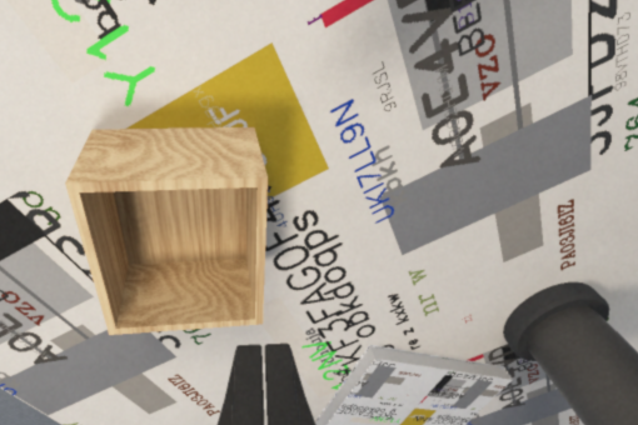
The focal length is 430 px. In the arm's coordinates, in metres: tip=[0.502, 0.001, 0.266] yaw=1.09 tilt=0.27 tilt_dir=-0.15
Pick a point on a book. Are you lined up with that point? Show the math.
Book: pixel (400, 414)
Where the gripper would land: (230, 143)
Offset right in the picture ≈ 0.161 m
Offset up in the picture ≈ -0.306 m
Picture right, in the arm's axes = (cos(yaw), sin(yaw)) = (cos(1.09), sin(1.09)) = (0.462, 0.887)
Picture up, in the arm's axes = (-sin(yaw), cos(yaw)) = (-0.887, 0.462)
Move = offset right × picture right + offset up × picture up = 0.161 × (0.462, 0.887) + (-0.306) × (-0.887, 0.462) = (0.346, 0.001) m
Target = tip + move = (0.502, 0.001) + (0.346, 0.001) = (0.848, 0.002) m
Length of the move = √(0.346² + 0.001²) = 0.346 m
Lined up (within 0.02 m)? 0.346 ≥ 0.02, so no
